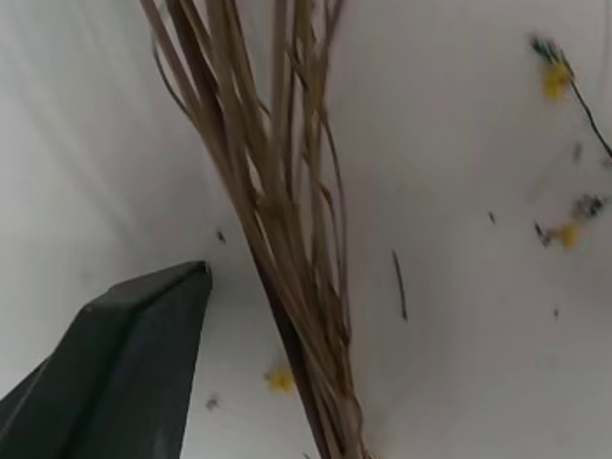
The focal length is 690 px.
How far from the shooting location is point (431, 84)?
0.109 m

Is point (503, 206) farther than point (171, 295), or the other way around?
point (503, 206)

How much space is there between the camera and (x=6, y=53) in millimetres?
106

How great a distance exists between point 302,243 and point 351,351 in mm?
21

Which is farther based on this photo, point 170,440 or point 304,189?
point 304,189

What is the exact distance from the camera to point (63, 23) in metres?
0.105

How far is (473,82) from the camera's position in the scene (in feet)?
0.358

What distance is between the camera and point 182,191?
107 millimetres

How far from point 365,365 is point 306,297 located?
1.7cm

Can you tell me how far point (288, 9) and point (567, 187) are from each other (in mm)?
54

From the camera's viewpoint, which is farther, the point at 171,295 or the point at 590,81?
the point at 590,81

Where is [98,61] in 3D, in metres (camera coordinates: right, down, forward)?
(-0.031, -0.025, 0.106)

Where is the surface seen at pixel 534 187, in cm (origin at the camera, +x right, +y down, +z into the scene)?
(3.8, -0.7, 11.2)

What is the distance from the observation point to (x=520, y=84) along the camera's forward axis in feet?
0.360

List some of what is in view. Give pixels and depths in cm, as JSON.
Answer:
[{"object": "thin brown stems", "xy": [285, 189], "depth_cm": 10.5}]

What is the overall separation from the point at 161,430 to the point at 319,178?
0.045 meters

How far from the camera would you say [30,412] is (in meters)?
0.067

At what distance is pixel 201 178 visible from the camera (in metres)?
0.107
